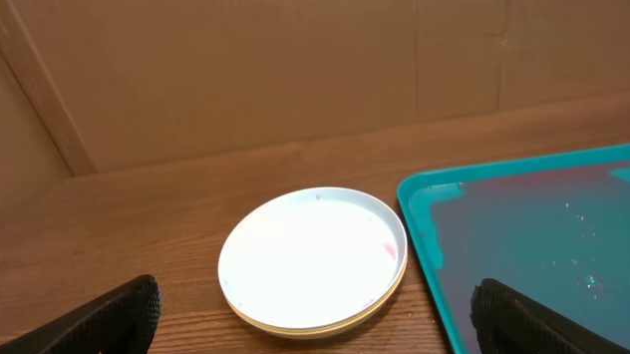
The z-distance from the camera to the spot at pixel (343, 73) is 572 millimeters.
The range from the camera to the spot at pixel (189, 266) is 368 millimeters.
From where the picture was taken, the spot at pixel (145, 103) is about 610 millimeters away.
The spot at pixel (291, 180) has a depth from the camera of 500 millimeters.
